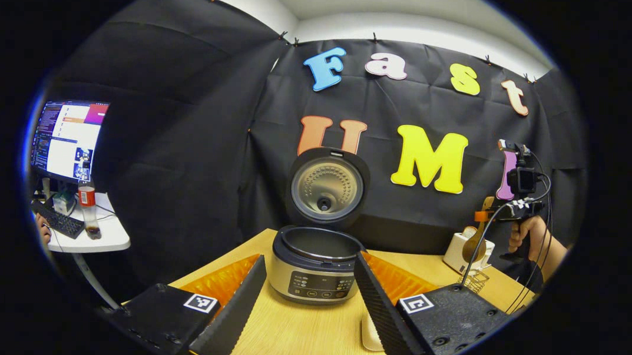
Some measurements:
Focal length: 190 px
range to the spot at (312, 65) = 35 inches
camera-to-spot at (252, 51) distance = 31 inches
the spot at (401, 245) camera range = 28 inches
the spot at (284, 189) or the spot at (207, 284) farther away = the spot at (284, 189)
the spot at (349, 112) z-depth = 32 inches
